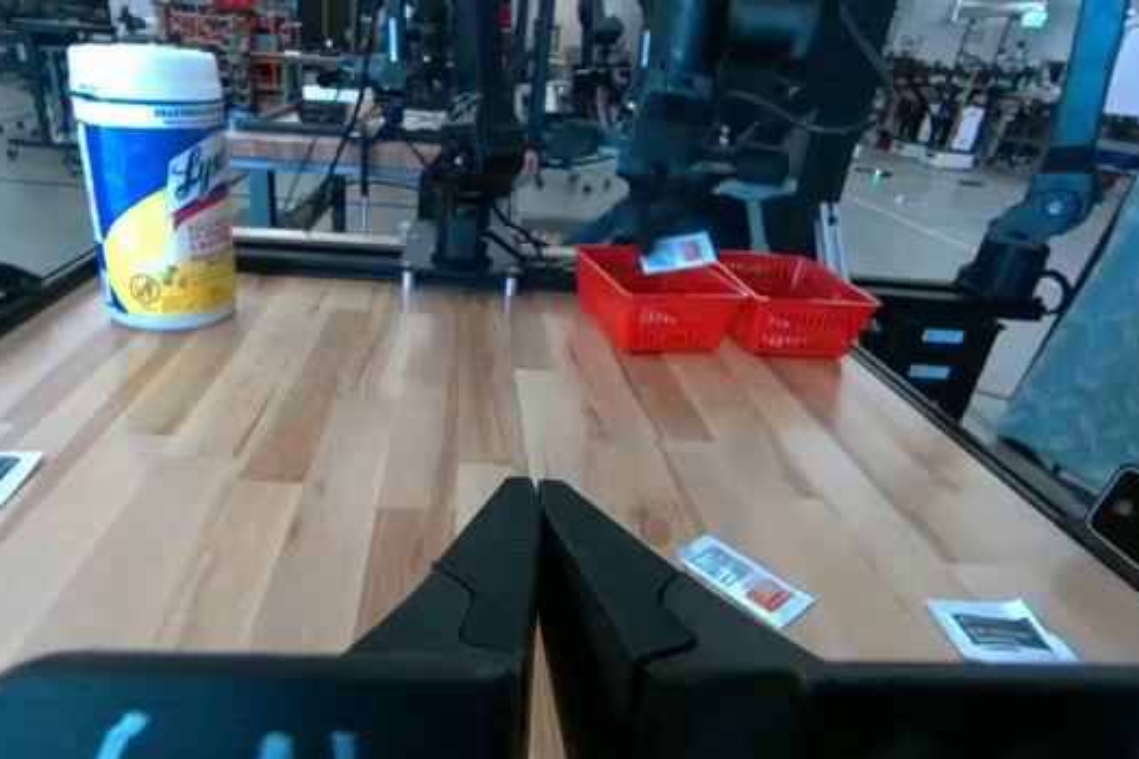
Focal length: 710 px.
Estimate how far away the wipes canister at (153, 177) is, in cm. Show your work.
True size ≈ 21.0 cm
Edge pixels: (142, 46), (166, 328)
Apparent size = √((166 - 142)² + (328 - 46)²) = 283 px
Distance = focal length × true size / apparent size = 710 × 21.0 / 283 = 52.7 cm
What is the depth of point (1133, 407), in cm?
215.9
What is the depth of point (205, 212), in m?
0.56
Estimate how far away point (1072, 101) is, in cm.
70.6
